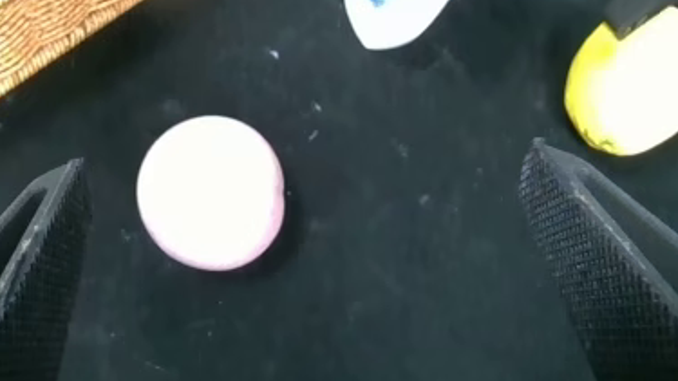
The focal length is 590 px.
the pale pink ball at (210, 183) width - 6.3 cm
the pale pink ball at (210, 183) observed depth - 25.3 cm
